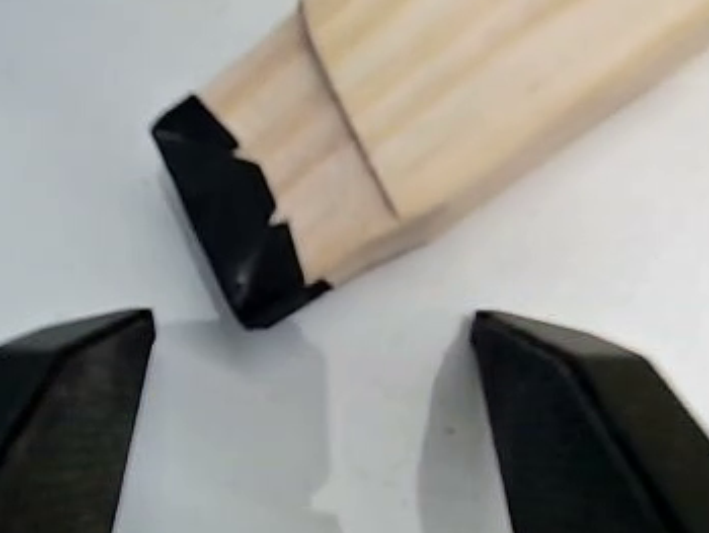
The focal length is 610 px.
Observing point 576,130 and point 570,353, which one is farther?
point 576,130

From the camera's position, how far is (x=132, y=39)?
116mm

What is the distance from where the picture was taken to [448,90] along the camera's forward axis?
0.092 metres

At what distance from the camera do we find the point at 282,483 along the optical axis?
0.325 ft

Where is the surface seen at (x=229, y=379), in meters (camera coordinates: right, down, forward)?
(-0.021, 0.020, 0.103)

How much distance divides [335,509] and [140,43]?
0.300ft

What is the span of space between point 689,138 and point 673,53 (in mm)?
15

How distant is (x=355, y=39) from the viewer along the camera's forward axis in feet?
0.313

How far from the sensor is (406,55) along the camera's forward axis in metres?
0.094

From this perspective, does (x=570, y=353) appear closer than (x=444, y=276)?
Yes

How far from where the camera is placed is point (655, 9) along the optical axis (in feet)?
0.300

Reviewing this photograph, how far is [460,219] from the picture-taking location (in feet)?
0.340

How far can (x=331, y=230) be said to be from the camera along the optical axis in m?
0.091

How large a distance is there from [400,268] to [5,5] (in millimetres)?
94

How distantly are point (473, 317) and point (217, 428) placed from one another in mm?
47

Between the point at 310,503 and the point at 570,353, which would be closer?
the point at 570,353

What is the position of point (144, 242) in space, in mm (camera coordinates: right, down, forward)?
(-38, -4, 107)

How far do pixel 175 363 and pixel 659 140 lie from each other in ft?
0.289

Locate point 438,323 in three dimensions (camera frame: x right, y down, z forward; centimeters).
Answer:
(1.4, 0.9, 10.3)

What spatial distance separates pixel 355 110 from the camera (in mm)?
93

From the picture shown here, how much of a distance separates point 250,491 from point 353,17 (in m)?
0.077
